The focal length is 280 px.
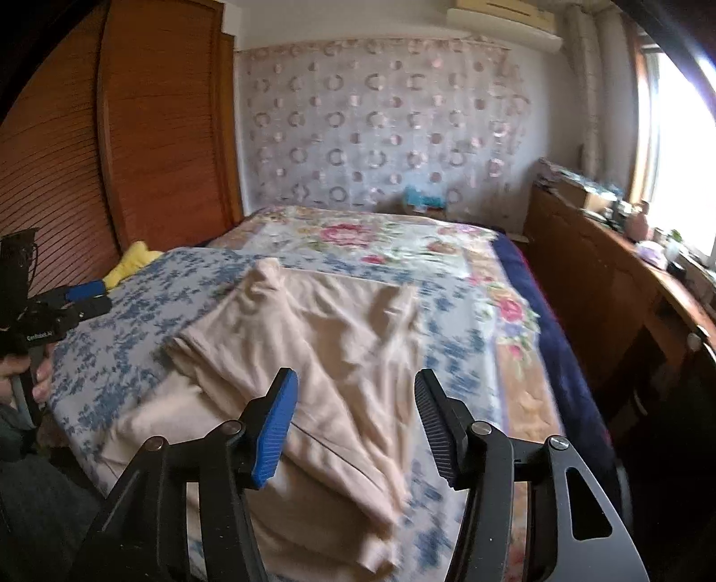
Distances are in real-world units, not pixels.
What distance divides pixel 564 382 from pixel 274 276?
0.758m

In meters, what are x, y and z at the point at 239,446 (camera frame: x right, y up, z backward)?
(-0.035, -0.041, -0.071)

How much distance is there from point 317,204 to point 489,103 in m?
1.616

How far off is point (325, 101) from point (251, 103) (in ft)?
2.154

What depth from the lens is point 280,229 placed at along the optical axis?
130.4 cm

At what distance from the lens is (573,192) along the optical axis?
119.4 cm

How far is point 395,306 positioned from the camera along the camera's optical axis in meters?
0.347

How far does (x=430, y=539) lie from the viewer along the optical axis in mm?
162

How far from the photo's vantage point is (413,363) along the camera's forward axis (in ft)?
0.953

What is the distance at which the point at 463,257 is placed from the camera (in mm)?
1123

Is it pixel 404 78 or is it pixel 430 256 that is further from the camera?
pixel 404 78

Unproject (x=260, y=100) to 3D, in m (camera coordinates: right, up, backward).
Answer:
(-0.780, 1.695, -1.730)

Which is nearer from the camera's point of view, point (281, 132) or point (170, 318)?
point (170, 318)

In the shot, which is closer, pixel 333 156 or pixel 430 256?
pixel 430 256

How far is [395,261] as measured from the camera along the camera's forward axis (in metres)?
1.066

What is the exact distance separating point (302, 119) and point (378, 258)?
1555 mm

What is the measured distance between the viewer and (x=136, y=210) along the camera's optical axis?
781mm

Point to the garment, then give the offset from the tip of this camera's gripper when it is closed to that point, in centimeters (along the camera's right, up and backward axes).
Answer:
(322, 358), offset (-3.6, -1.7, -15.7)
